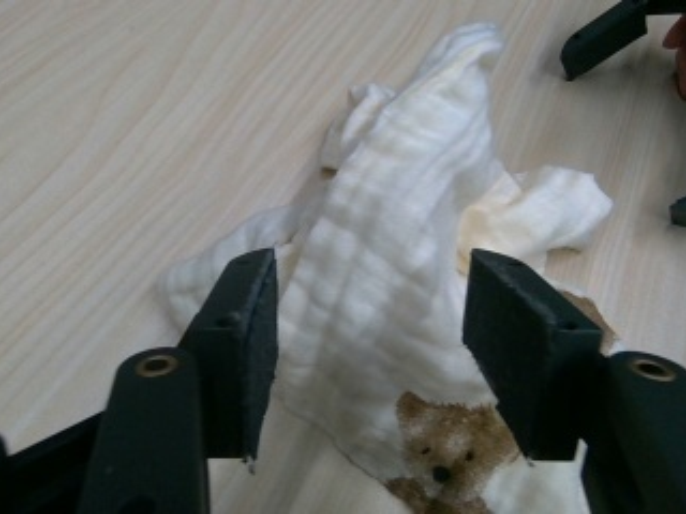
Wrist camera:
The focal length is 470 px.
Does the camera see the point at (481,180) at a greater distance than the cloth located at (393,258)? yes
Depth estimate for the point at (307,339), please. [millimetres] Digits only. 136
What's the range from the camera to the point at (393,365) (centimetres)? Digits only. 13.2
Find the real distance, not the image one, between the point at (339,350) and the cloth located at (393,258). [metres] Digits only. 0.031
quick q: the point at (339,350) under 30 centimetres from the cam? yes
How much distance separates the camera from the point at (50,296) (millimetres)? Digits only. 156
